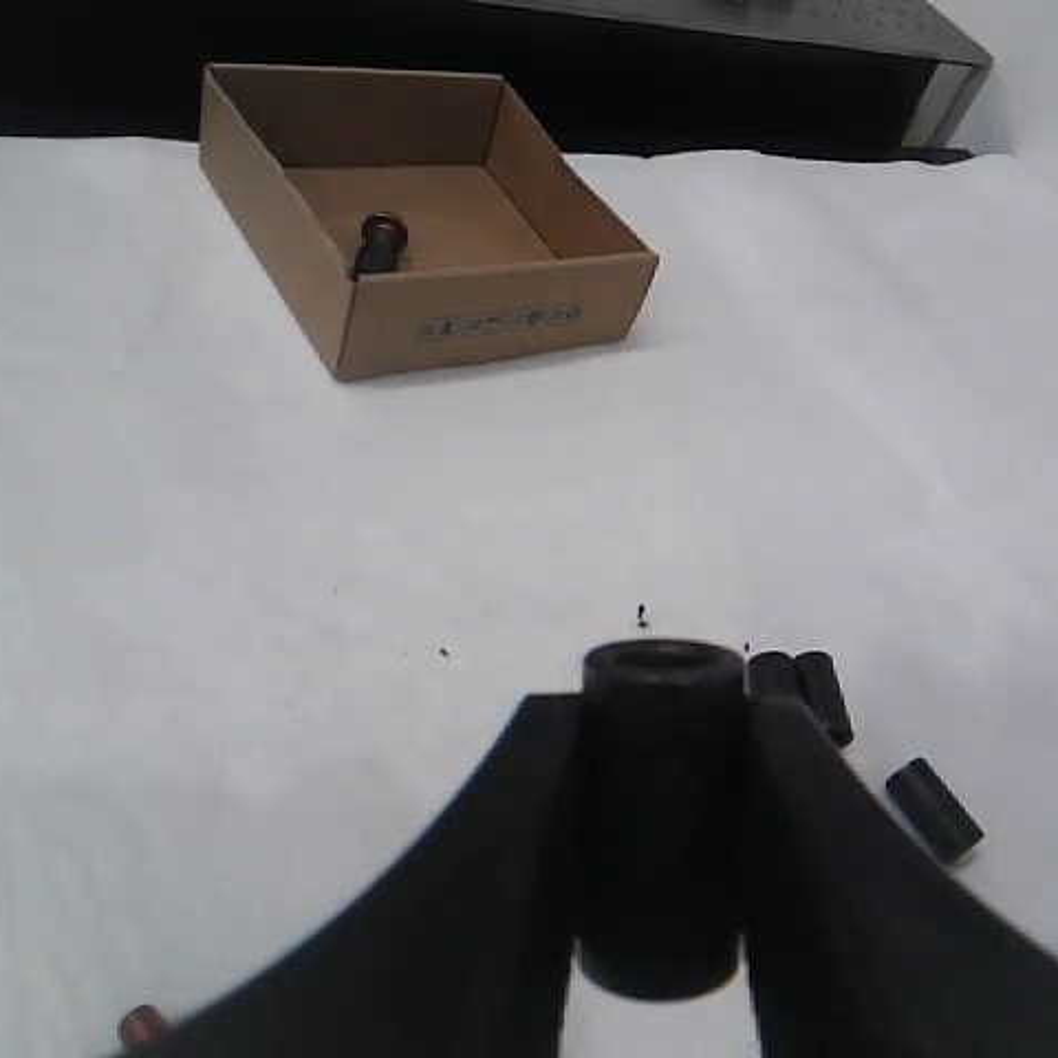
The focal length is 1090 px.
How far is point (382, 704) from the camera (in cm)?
33.8
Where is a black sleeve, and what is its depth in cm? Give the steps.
Pixel: (662, 836)
Edges: (656, 1002), (666, 640)
Span in pixels = sqrt((666 - 656)^2 + (1002 - 640)^2) = 362 px
Real span: about 3.5 cm
Depth = focal length * real span / span in pixels = 1090 * 3.5 / 362 = 10.5 cm
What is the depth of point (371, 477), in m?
0.40
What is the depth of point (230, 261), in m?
0.46
